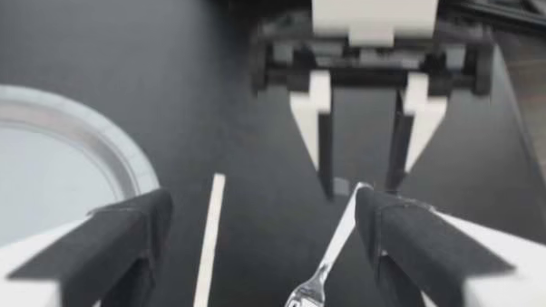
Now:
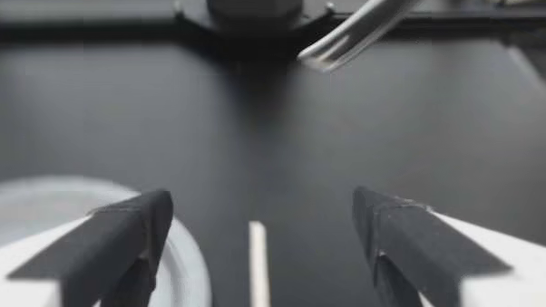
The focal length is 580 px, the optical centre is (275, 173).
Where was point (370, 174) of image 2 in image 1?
[334, 147]
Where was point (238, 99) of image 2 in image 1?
[223, 40]
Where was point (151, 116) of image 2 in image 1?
[134, 38]
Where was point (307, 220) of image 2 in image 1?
[266, 180]
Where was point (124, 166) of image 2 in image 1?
[99, 86]
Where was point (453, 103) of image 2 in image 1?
hidden
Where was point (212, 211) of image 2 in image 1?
[178, 152]
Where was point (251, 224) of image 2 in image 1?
[215, 176]
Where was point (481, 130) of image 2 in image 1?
[444, 126]
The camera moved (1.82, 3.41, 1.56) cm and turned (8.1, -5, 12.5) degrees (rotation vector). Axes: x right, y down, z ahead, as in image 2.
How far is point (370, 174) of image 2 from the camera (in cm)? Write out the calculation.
Match in image 1: (334, 147)
Lens distortion: small
Corrected for the turn = (334, 147) rotated by (-8.1, 5, -12.5) degrees = (387, 211)
Disparity in y = 211 - 174 = 37 px
Pixels from centre = 211 - 173 = 38 px
Depth = (focal length * move down - pixels from centre * move ahead) / disparity = (580 * 3.41 - 38 * 1.56) / 37 = (1977.8 - 59.28) / 37 = 1918.52 / 37 = 51.9 cm
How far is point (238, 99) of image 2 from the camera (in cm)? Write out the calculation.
Match in image 1: (223, 40)
Lens distortion: small
Corrected for the turn = (223, 40) rotated by (-8.1, 5, -12.5) degrees = (256, 133)
Disparity in y = 133 - 99 = 34 px
Pixels from centre = 133 - 173 = -40 px
Depth = (focal length * move down - pixels from centre * move ahead) / disparity = (580 * 3.41 - (-40) * 1.56) / 34 = (1977.8 - (-62.4)) / 34 = 2040.2 / 34 = 60.0 cm
